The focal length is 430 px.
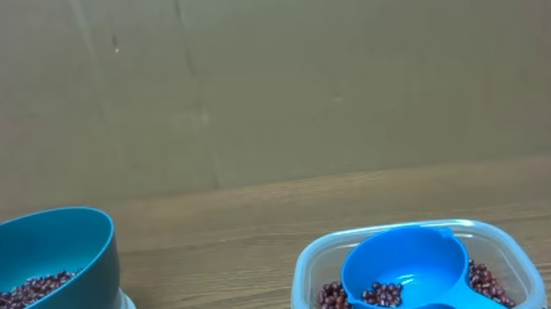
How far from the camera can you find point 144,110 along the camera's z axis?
0.630 meters

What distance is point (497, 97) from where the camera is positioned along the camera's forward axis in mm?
569

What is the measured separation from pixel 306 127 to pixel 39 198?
44.2cm

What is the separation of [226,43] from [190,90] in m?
0.084

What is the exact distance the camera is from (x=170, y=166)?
655mm

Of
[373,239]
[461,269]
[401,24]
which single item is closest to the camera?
[461,269]

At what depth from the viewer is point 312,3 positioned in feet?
1.824

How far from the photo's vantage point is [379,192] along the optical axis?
55.3 cm

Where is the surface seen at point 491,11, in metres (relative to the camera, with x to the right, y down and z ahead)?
(0.270, -0.178, 0.534)

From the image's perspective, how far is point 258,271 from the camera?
17.27 inches

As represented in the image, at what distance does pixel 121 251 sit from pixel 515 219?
1.491 ft

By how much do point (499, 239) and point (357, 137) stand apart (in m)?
0.323

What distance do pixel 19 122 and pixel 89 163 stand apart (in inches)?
4.51

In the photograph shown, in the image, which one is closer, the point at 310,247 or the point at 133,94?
the point at 310,247

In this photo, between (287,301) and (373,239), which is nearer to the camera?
(373,239)

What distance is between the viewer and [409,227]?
32.6 centimetres

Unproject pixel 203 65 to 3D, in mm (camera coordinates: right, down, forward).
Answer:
(-96, -119, 599)

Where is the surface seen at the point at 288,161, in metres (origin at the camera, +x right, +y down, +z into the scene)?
(0.020, 0.011, 0.632)

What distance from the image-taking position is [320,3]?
1.820 feet

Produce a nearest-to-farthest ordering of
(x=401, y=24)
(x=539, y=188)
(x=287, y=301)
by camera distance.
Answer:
(x=287, y=301) < (x=539, y=188) < (x=401, y=24)

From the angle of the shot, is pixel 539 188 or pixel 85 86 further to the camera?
pixel 85 86

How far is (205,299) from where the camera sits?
40.9 centimetres

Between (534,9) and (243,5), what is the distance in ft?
1.191
